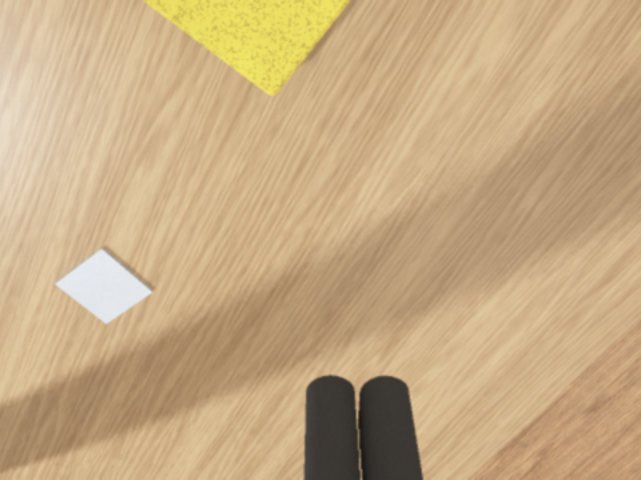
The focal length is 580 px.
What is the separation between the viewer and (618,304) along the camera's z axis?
45.1 cm

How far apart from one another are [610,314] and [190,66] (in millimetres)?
361

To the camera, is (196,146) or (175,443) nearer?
(196,146)

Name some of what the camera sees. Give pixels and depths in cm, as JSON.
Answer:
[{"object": "tile", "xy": [104, 286], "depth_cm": 41.1}]

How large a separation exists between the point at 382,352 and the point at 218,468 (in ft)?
0.657

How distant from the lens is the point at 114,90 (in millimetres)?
339

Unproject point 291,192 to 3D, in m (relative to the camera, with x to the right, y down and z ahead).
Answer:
(-0.019, -0.031, 0.382)

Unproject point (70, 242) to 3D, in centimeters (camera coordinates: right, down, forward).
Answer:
(-17.1, 0.1, 39.3)

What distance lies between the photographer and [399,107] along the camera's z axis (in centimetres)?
35.4

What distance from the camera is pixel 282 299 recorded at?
43.0 centimetres

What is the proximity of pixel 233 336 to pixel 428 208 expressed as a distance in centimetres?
17.8

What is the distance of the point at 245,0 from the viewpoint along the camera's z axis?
28.9 centimetres

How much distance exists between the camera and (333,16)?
0.296 metres

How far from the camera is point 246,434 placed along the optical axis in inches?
20.08

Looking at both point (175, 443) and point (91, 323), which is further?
point (175, 443)

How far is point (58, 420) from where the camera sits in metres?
0.488

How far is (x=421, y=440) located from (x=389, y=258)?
207 millimetres

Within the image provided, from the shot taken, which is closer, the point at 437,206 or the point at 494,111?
the point at 494,111
